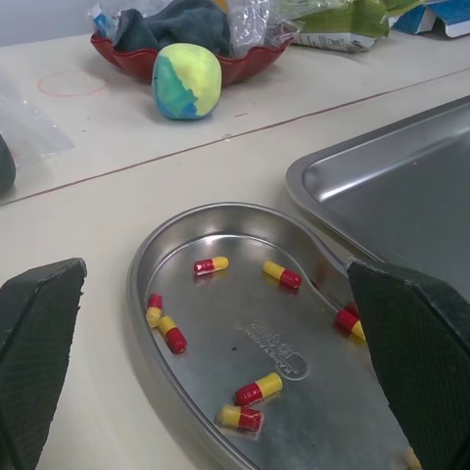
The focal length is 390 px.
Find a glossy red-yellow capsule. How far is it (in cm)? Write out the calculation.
Position in the image: (257, 391)
Edge pixels: (234, 402), (281, 379)
Size in the image = sqrt((281 - 234)^2 + (402 - 379)^2) = 52 px
Actual size ≈ 2.3 cm
Distance from the camera = focal length * actual size / size in the image = 390 * 2.3 / 52 = 17.2 cm
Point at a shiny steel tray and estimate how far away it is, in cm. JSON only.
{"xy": [248, 328], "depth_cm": 19.6}
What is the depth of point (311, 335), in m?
0.192
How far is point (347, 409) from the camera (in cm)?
16.3
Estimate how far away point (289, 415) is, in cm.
16.1
